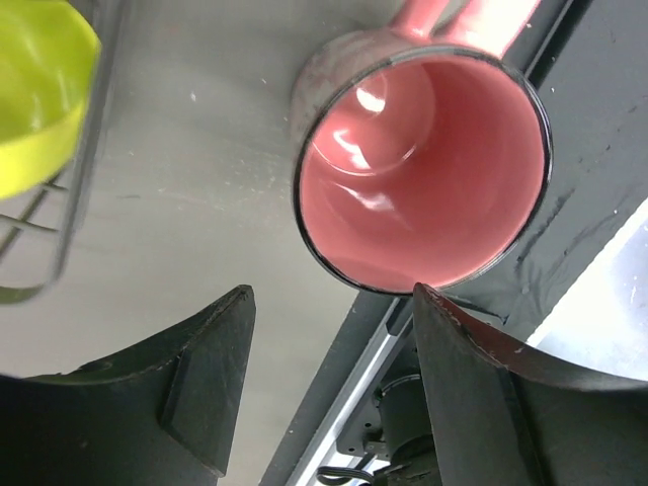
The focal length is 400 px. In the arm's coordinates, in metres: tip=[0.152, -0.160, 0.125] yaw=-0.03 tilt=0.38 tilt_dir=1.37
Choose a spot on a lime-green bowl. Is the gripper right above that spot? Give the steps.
Lime-green bowl: pixel (51, 46)
Going straight down, the gripper lands at: (321, 187)
Error right in the image ≈ -0.109 m
Error up in the image ≈ 0.085 m
Image right, in the arm's axes = (cos(yaw), sin(yaw)) = (cos(-0.03), sin(-0.03)) = (1.000, -0.030)
Image up, in the arm's axes = (-sin(yaw), cos(yaw)) = (0.030, 1.000)
Move = error right × image right + error up × image up = -0.109 × (1.000, -0.030) + 0.085 × (0.030, 1.000) = (-0.106, 0.088) m
Goal = tip + move = (0.152, -0.160) + (-0.106, 0.088) = (0.046, -0.072) m
Distance to move = √((-0.106)² + 0.088²) = 0.138 m
Lined up (within 0.02 m)? 0.138 ≥ 0.02, so no
